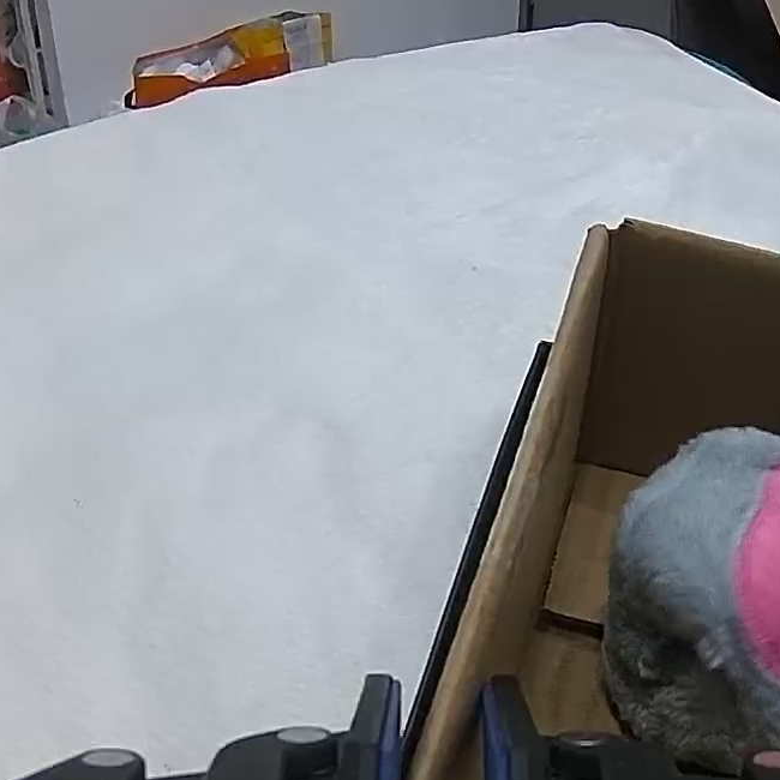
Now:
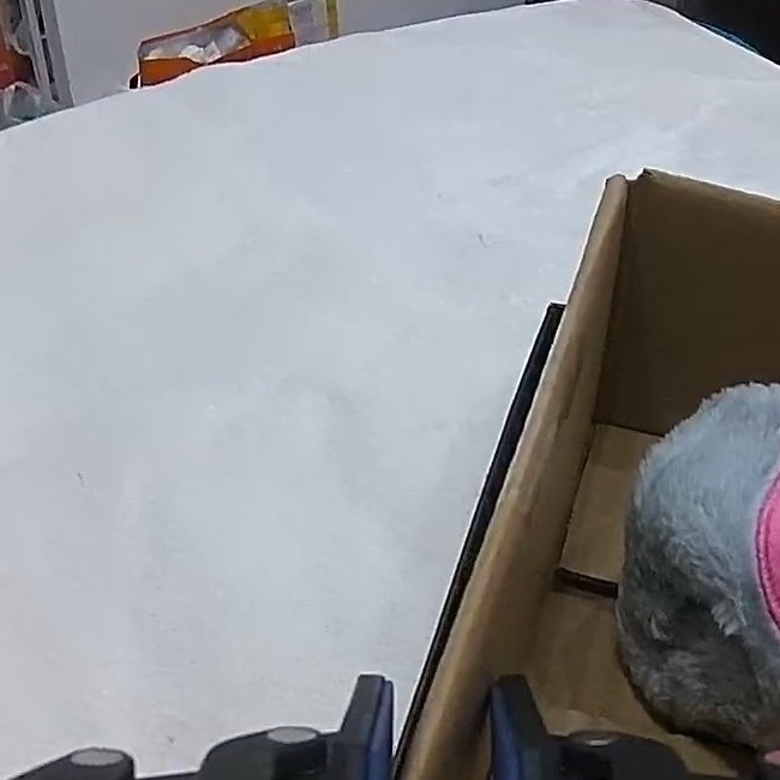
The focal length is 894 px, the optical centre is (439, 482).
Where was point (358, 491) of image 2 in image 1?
[348, 519]
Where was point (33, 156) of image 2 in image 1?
[29, 175]
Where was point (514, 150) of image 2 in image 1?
[506, 180]
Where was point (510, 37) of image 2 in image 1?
[502, 64]
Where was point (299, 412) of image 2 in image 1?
[291, 439]
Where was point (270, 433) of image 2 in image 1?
[263, 460]
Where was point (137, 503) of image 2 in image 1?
[131, 526]
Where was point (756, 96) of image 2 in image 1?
[746, 128]
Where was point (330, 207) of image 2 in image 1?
[324, 233]
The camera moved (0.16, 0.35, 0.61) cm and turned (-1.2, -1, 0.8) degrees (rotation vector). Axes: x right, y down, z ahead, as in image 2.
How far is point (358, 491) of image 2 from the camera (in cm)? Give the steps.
Same point in image 1: (348, 519)
Lens distortion: small
Corrected for the turn = (348, 519) rotated by (1.2, 1, -0.8) degrees = (364, 501)
Disparity in y = 501 - 491 = 10 px
Pixels from centre = 501 - 482 = 19 px
Depth = (focal length * move down - pixels from centre * move ahead) / disparity = (894 * 0.35 - 19 * 0.61) / 10 = (312.9 - 11.59) / 10 = 301.31 / 10 = 30.1 cm
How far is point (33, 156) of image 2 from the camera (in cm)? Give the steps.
Same point in image 1: (29, 175)
Lens distortion: too large to triangulate
Depth by eye: about 50.2 cm
